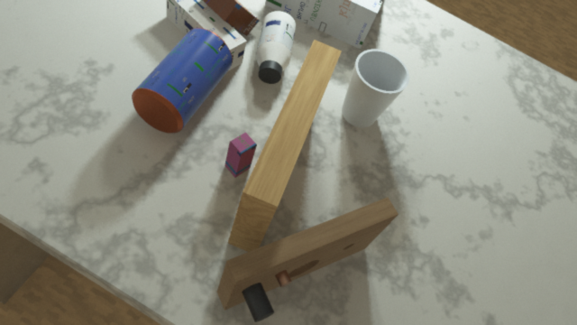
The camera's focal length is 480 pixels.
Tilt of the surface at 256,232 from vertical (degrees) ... 0
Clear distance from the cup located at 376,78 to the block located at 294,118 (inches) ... 1.2
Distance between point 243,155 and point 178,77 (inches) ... 4.4
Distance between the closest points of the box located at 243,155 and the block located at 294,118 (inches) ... 0.5
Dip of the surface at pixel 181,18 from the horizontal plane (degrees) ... 90
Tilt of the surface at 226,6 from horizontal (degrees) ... 43
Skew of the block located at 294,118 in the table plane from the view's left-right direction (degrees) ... 71
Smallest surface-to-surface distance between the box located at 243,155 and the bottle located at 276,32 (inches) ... 4.5
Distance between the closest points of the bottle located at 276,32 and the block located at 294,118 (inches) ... 1.2
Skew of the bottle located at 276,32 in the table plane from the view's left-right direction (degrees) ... 83
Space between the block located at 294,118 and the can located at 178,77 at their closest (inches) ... 3.4
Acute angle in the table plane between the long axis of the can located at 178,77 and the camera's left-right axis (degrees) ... 65
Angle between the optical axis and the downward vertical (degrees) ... 33
